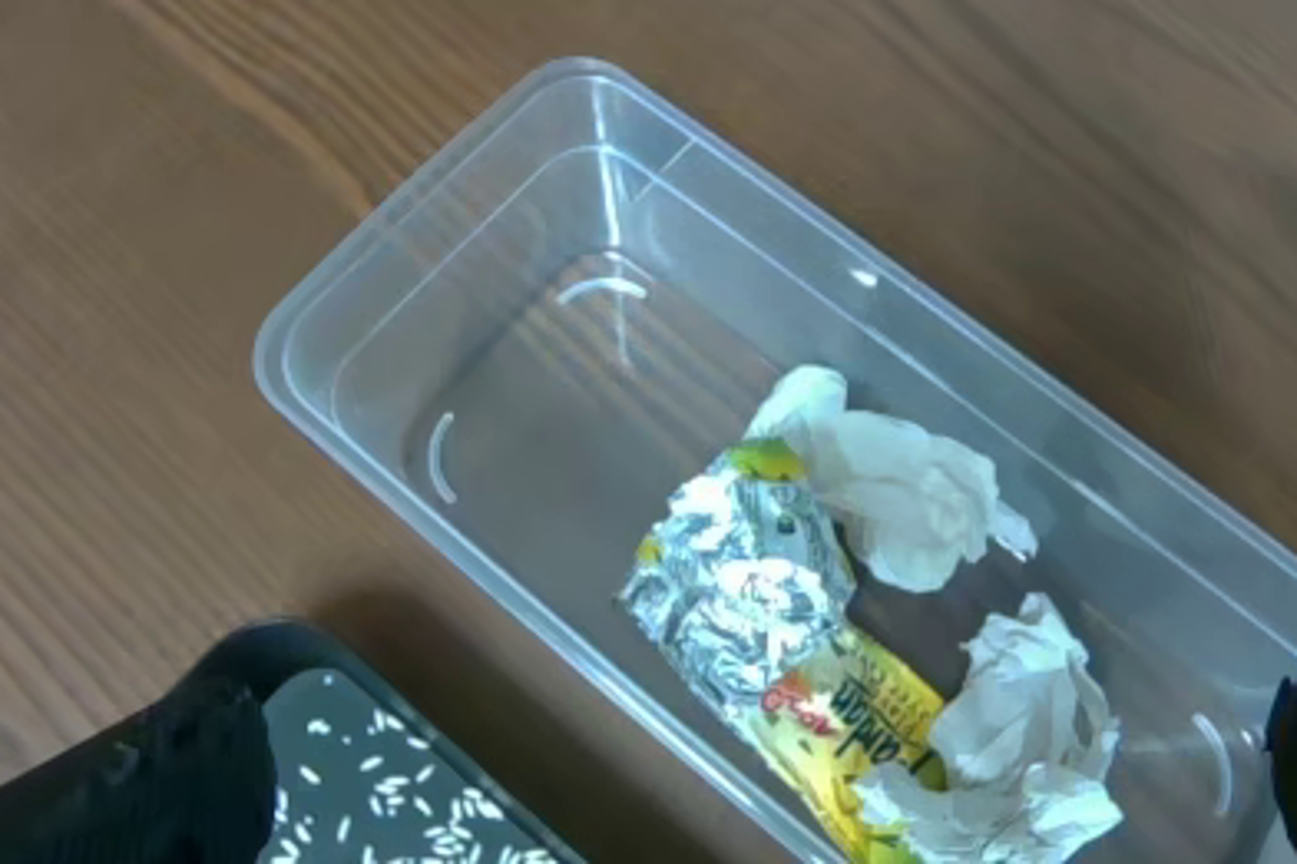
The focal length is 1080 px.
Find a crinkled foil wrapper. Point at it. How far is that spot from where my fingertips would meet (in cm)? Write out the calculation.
Where the fingertips would meet: pixel (754, 730), depth ≈ 9.5 cm
Crinkled foil wrapper: pixel (739, 590), depth ≈ 31.5 cm
Ahead = object depth - fingertip depth = 31.5 - 9.5 = 22.0 cm
Right of the fingertips ≈ -0.7 cm
Down from the fingertips ≈ 3.7 cm
Distance = √(ahead² + right² + down²) = √(22.0² + (-0.7)² + 3.7²) = 22.3 cm
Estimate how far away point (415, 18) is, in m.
0.429
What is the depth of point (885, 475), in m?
0.336
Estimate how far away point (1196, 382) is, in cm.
40.2
